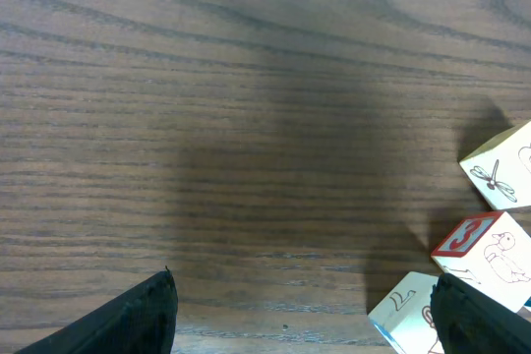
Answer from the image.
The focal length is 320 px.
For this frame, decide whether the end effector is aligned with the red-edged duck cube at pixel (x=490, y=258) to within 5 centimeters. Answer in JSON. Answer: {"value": false}
